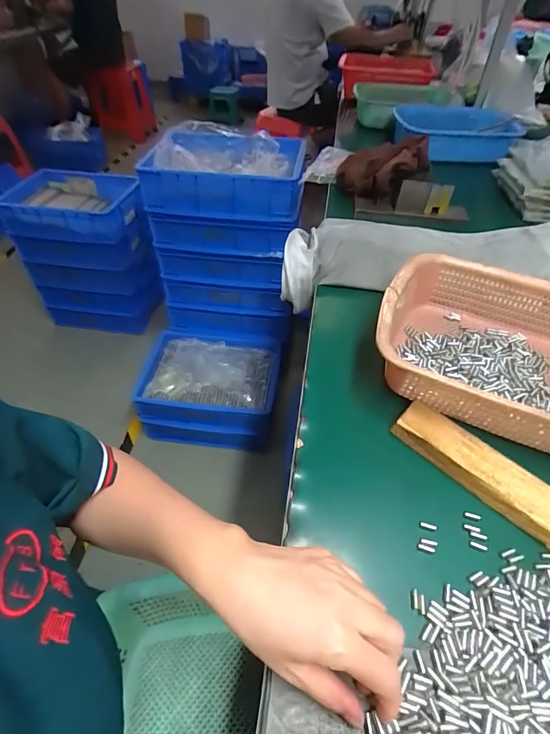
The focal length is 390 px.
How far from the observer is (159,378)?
1.172 m

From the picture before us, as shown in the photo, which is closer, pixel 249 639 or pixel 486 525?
pixel 249 639

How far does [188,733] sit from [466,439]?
1.194 ft

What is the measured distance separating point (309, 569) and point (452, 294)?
0.399m

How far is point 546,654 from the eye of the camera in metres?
0.268

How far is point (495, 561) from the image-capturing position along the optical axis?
0.321m

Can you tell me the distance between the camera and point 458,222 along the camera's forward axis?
71.2cm

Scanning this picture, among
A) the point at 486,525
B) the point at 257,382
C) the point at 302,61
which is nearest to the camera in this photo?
the point at 486,525

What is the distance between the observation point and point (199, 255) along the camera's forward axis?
109.7 centimetres

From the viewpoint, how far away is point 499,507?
344 mm

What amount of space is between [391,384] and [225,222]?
0.765 m

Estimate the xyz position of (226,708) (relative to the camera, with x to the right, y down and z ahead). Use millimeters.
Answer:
(-44, 308, 353)

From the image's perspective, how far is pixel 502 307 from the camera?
49.7 cm

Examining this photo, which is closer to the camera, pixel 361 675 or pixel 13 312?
pixel 361 675

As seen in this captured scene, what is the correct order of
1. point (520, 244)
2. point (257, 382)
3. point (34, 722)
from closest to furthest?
point (34, 722), point (520, 244), point (257, 382)

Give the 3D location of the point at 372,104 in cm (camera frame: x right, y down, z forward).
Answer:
(25.4, -68.6, 101.9)

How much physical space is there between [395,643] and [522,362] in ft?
1.166

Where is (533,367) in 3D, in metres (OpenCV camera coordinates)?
(0.301, 0.001, 0.454)

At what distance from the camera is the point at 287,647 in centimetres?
23.0

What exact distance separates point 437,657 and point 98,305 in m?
1.460

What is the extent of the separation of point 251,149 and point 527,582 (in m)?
1.094

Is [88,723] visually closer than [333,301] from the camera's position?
Yes

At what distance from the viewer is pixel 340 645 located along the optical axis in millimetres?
223
